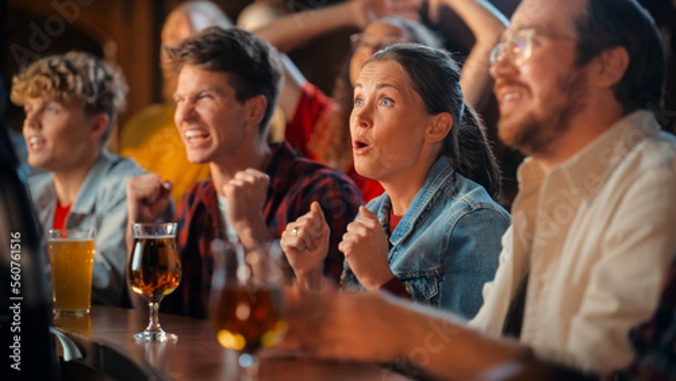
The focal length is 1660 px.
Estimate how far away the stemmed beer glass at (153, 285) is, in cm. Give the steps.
Endpoints: (154, 223), (154, 341)
Physical size ≈ 19.4 cm
Size in pixels = 341 − 223 = 118 px
Depth = focal length × physical size ÷ size in pixels = 1660 × 19.4 ÷ 118 = 272.9 cm
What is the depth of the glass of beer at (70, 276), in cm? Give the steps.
Endpoints: (72, 229), (72, 313)
Physical size ≈ 15.1 cm
Size in pixels = 313 − 229 = 84 px
Depth = focal length × physical size ÷ size in pixels = 1660 × 15.1 ÷ 84 = 298.4 cm
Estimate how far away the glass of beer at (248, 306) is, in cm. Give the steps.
Endpoints: (259, 245), (255, 373)
Physical size ≈ 18.0 cm
Size in pixels = √((259 − 255)² + (373 − 245)²) = 128 px
Depth = focal length × physical size ÷ size in pixels = 1660 × 18.0 ÷ 128 = 233.4 cm
